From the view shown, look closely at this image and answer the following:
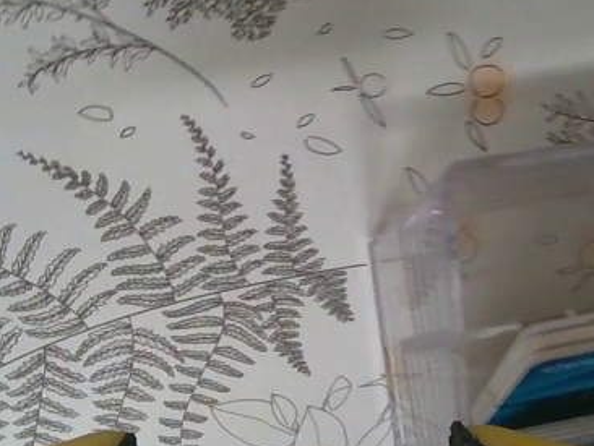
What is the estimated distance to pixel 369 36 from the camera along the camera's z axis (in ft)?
0.554

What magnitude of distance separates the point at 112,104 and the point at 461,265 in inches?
4.14

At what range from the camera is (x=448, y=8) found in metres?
0.170

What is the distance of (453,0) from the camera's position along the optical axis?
170 mm

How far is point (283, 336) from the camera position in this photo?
177 millimetres

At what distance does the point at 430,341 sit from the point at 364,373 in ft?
0.069

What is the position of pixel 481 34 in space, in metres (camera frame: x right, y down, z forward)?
(0.050, -0.051, 0.172)

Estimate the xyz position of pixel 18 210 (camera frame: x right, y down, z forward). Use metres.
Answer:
(-0.073, -0.003, 0.165)

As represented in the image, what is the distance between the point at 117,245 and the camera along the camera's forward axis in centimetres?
16.9

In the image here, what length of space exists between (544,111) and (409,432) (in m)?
0.099

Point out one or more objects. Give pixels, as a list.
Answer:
- clear box [542, 234]

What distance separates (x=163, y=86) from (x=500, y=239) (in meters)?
0.102

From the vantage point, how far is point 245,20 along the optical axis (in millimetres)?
165

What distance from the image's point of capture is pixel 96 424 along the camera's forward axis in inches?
6.90

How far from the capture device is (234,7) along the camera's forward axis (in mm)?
164
